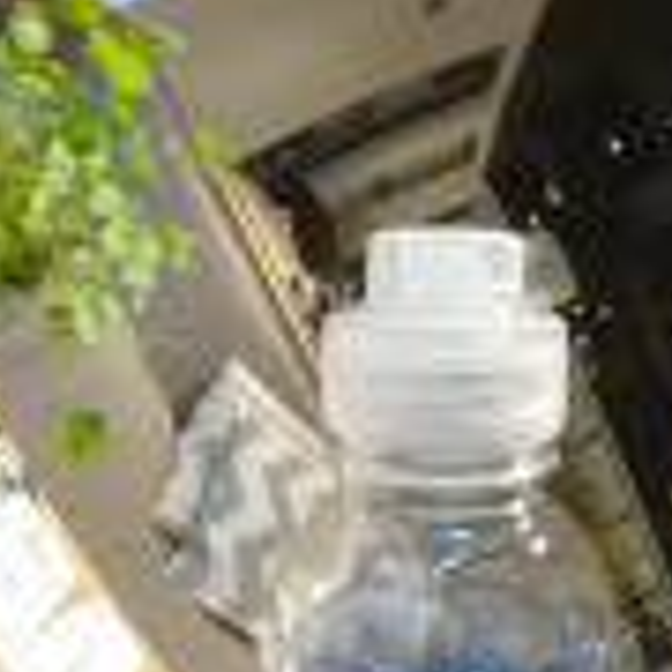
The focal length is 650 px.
the leafy green plant located at (48,138) z distance from camera = 0.41 m
nearer to lens (the point at (347,182) / the point at (242,481)) = the point at (242,481)
the point at (578,280) z-depth = 5.49 m
